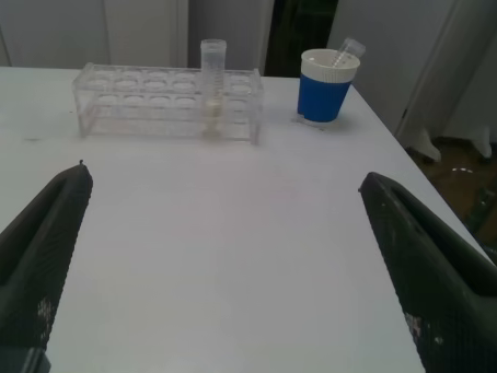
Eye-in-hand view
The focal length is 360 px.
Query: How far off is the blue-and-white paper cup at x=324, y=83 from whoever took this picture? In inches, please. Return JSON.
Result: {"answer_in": 19}
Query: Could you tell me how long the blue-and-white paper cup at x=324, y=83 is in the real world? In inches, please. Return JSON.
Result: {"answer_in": 4}
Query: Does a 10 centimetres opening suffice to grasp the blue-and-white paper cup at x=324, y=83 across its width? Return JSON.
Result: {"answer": true}
